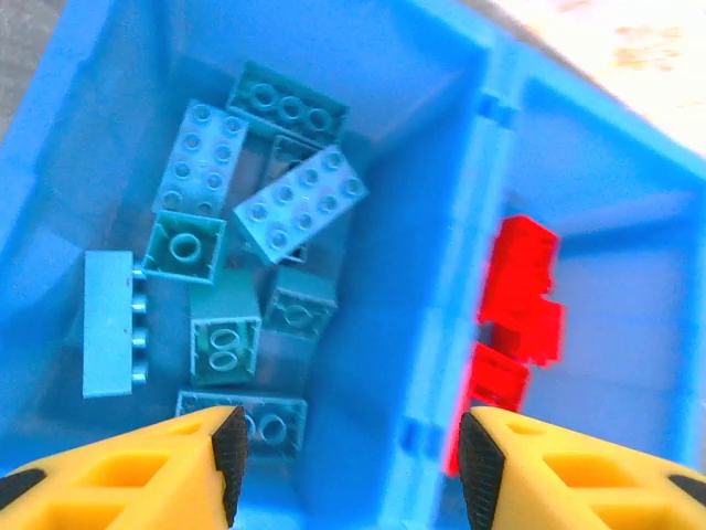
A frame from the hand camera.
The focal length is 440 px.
Scanning the photo from its right edge to its left, does the centre come before or after the small blue brick at (206, 148)? Return JSON. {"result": "before"}
Would a sideways shift to the camera's right take the gripper away from or toward the small blue brick at (206, 148)? Return JSON. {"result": "away from"}
